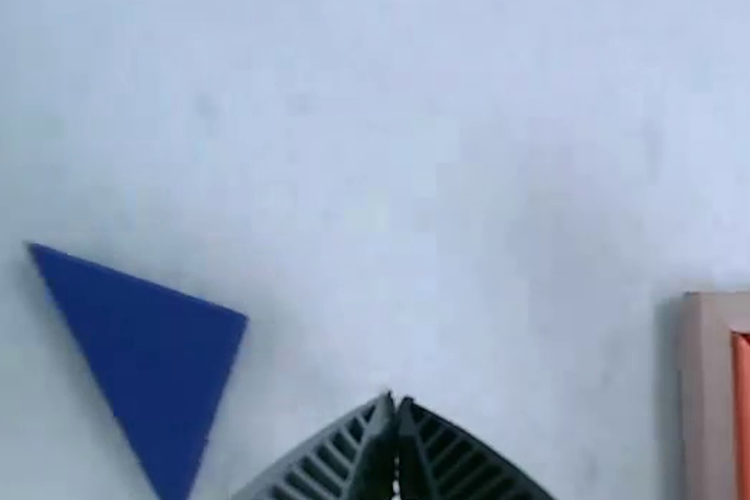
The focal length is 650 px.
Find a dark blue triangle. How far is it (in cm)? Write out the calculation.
Location: (141, 353)
Edge pixels: (98, 386), (236, 313)
Size in pixels = sqrt((236 - 98)^2 + (386 - 313)^2) = 156 px
True size ≈ 3.1 cm
Depth = focal length * true size / size in pixels = 650 * 3.1 / 156 = 12.9 cm
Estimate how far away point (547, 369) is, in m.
0.158
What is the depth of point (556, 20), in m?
0.163
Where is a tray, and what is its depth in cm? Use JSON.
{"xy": [701, 445], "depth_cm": 15.7}
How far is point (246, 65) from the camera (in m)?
0.150
